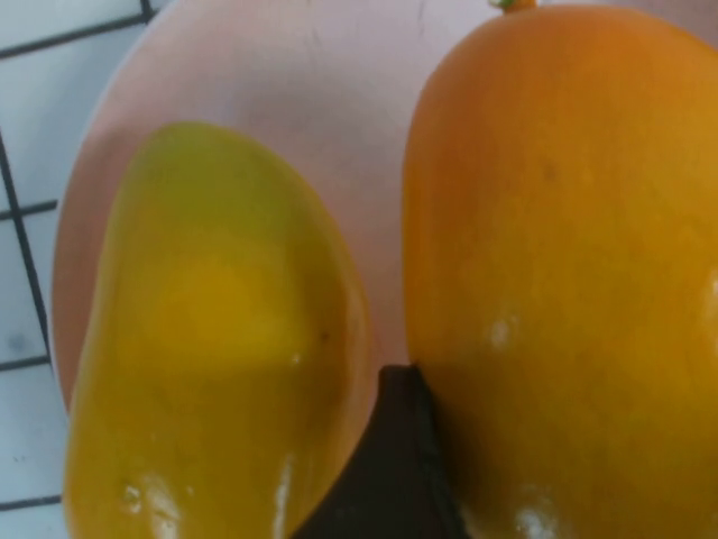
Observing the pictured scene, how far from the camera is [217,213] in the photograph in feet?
0.423

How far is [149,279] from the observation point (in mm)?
127

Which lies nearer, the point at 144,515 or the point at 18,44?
the point at 144,515

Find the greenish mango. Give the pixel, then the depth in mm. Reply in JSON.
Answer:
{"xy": [214, 359], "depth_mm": 123}

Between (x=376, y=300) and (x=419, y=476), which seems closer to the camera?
(x=419, y=476)

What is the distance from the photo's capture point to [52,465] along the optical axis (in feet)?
0.645

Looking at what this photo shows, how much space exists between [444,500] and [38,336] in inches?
6.15

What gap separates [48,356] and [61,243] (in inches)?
1.42

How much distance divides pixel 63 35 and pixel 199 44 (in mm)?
38

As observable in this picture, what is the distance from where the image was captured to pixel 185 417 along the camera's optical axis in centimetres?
12.3

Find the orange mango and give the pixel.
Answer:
[572,282]

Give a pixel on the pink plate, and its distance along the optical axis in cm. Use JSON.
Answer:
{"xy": [338, 125], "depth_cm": 17.4}

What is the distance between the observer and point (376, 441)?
8.5cm

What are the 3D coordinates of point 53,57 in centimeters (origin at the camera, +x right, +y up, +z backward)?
(-8.0, 5.9, -18.2)

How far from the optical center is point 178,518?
0.405 ft

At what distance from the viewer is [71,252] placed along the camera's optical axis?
178 millimetres

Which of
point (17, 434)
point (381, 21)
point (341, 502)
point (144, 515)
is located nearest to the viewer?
point (341, 502)

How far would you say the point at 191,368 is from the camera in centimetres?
12.3

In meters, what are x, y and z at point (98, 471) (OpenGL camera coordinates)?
(-0.047, -0.035, -0.125)
